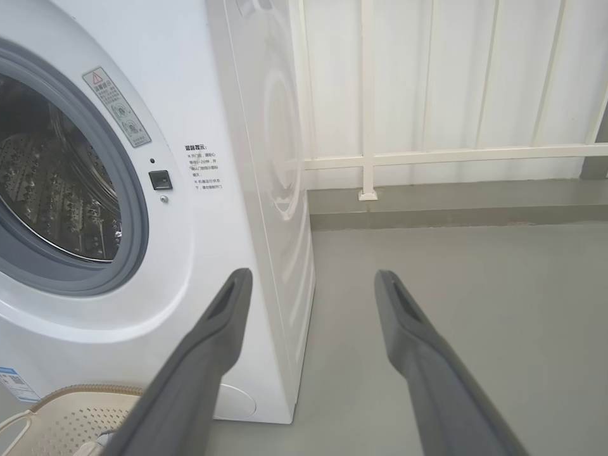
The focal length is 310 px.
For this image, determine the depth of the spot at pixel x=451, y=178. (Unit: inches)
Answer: around 51.6 inches
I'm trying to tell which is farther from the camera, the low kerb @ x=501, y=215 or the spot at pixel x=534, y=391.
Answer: the low kerb @ x=501, y=215
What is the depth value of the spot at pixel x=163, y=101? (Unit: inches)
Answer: around 11.7 inches
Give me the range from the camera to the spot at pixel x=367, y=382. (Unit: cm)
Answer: around 59.9 centimetres
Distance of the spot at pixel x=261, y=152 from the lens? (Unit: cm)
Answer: around 39.9 centimetres
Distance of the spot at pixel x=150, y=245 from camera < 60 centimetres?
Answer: yes
